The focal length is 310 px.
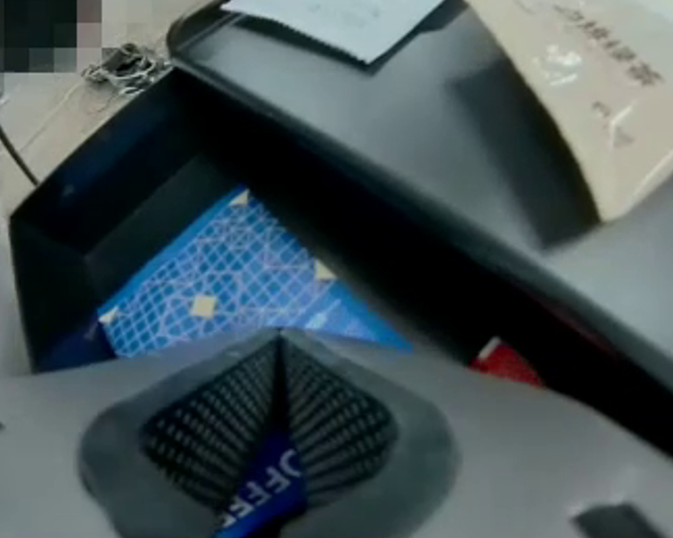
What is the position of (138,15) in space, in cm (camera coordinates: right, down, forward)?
(-167.9, -207.8, 173.8)

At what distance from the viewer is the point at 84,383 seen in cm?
5.9

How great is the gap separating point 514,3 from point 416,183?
67 millimetres

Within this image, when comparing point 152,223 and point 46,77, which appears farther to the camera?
point 46,77

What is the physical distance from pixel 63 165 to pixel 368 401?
0.524 feet

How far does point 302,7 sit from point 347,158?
0.247ft

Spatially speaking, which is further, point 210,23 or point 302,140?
point 210,23

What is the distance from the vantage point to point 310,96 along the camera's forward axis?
3.37 inches

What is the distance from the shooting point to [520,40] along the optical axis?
0.212ft

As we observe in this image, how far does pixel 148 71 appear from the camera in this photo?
1306 millimetres

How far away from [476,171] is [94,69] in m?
2.37

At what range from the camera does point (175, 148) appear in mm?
144

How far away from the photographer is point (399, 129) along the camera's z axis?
7.8 cm

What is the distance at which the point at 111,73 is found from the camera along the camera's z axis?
1312 mm

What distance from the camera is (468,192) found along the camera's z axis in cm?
7.1

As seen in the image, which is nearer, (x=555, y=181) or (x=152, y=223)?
(x=555, y=181)

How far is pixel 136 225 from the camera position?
14.9cm

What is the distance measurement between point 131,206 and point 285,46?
0.12 meters

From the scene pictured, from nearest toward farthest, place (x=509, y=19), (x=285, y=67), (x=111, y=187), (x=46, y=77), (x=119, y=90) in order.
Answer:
(x=509, y=19) < (x=285, y=67) < (x=111, y=187) < (x=119, y=90) < (x=46, y=77)

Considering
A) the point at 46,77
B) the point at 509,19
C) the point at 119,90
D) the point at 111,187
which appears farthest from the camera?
the point at 46,77

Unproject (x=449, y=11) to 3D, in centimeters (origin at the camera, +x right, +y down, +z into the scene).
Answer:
(4.8, -9.4, 9.2)

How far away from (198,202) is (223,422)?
0.344 ft

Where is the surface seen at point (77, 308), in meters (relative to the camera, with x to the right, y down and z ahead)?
(-0.119, 0.026, 0.123)
